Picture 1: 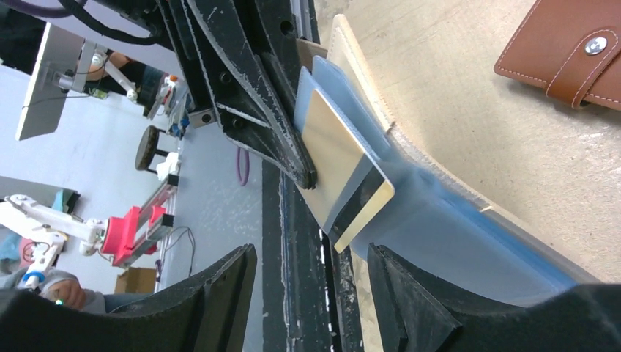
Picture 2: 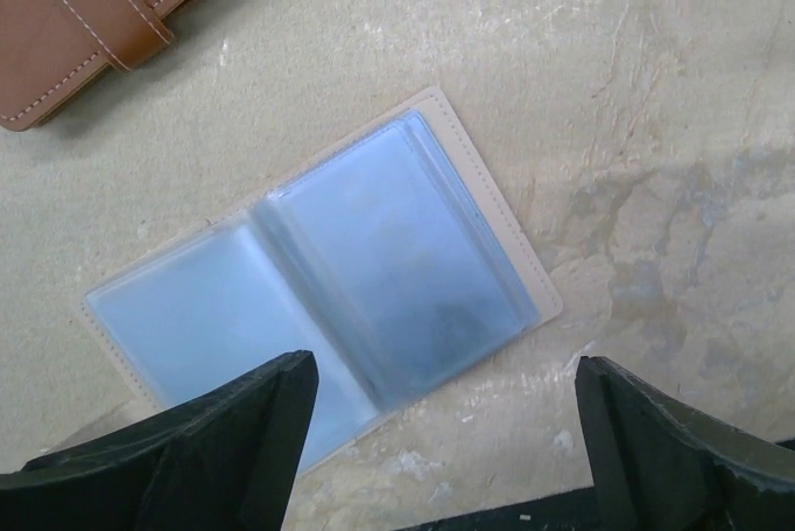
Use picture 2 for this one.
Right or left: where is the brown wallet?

left

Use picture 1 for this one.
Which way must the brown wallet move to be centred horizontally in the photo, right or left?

left

